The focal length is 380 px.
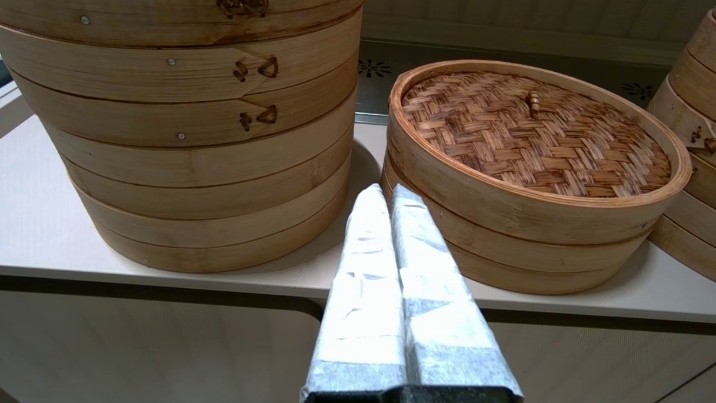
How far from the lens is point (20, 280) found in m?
0.305

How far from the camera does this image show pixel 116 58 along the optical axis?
0.604 feet

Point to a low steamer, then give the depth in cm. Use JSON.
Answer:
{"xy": [535, 257], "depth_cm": 29.8}

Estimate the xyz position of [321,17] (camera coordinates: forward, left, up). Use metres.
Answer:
(0.220, 0.021, 0.106)

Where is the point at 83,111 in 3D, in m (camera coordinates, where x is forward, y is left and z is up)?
(0.201, 0.147, 0.048)

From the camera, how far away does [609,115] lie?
38.9 cm

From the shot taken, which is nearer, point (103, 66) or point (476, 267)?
point (103, 66)

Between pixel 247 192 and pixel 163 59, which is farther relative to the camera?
pixel 247 192

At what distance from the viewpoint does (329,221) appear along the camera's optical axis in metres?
0.354

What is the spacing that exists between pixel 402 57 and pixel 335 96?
19.63 inches

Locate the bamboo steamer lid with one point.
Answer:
[535, 133]

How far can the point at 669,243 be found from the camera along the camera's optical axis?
38.2 cm

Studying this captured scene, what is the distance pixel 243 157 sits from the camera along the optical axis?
24.2 cm

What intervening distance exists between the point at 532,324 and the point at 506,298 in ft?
0.137

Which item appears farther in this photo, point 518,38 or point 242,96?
point 518,38

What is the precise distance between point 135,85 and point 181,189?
6.9 centimetres

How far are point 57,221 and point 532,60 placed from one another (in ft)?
2.548

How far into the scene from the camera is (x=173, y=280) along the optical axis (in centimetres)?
29.5

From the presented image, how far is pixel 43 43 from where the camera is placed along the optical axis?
0.592 feet
